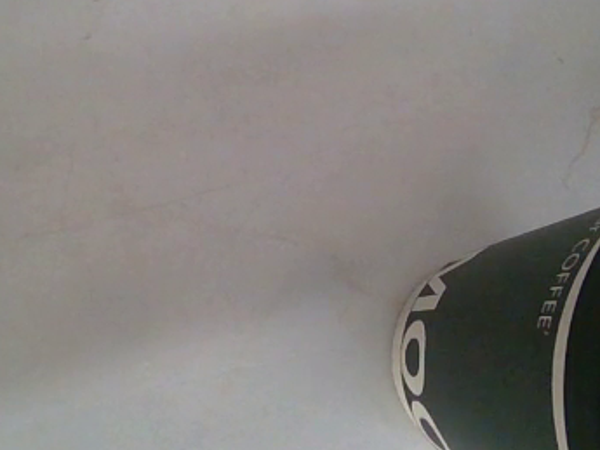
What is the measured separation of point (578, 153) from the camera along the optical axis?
0.232m

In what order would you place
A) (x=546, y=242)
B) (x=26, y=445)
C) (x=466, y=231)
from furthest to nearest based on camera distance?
(x=466, y=231), (x=26, y=445), (x=546, y=242)

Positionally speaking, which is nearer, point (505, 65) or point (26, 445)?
point (26, 445)

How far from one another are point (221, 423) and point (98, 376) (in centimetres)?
3.6

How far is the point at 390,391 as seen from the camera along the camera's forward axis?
0.665 ft

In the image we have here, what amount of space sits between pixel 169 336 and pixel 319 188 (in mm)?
61

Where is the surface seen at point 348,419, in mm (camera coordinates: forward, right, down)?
(198, 14, 56)

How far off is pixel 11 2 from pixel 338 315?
0.128 m

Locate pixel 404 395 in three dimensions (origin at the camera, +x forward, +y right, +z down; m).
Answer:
(0.196, 0.030, 0.049)

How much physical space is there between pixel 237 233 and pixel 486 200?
0.082 metres

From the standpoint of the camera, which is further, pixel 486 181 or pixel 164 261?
pixel 486 181

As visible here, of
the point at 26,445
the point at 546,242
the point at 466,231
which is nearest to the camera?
the point at 546,242

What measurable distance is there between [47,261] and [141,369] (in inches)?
1.51

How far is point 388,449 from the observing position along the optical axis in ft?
0.658

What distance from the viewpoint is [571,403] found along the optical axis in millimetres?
105

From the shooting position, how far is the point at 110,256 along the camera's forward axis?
0.606 ft

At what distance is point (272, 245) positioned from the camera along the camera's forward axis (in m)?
0.198

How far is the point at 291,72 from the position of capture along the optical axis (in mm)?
207

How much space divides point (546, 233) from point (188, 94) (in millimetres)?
107

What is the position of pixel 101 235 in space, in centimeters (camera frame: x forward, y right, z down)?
(18.5, -5.4, 0.3)

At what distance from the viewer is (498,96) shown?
0.742 feet

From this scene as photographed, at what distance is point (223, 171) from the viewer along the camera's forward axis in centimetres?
19.7

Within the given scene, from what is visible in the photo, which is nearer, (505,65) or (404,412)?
(404,412)
